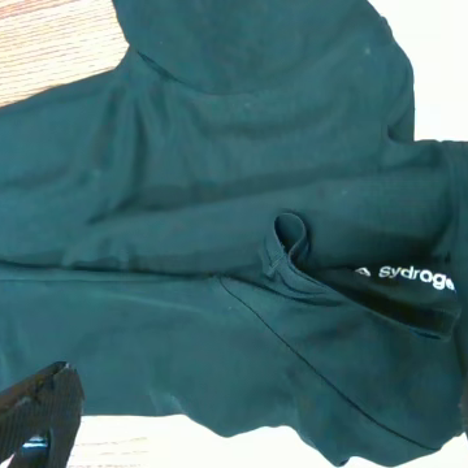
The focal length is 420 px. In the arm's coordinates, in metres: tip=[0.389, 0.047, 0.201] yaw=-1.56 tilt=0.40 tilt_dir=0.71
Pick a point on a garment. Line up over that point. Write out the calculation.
Garment: pixel (137, 228)
Going straight down, the gripper lands at: (350, 247)
Offset right in the image ≈ -0.171 m
Offset up in the image ≈ 0.006 m
Image right, in the arm's axes = (cos(yaw), sin(yaw)) = (cos(-1.56), sin(-1.56)) = (0.011, -1.000)
Image up, in the arm's axes = (-sin(yaw), cos(yaw)) = (1.000, 0.011)
Move = offset right · image right + offset up · image up = -0.171 · (0.011, -1.000) + 0.006 · (1.000, 0.011) = (0.004, 0.171) m
Goal = tip + move = (0.389, 0.047) + (0.004, 0.171) = (0.393, 0.218) m
Distance to move = √(0.004² + 0.171²) = 0.171 m
Lined up before the move (within 0.02 m)? 0.171 ≥ 0.02, so no
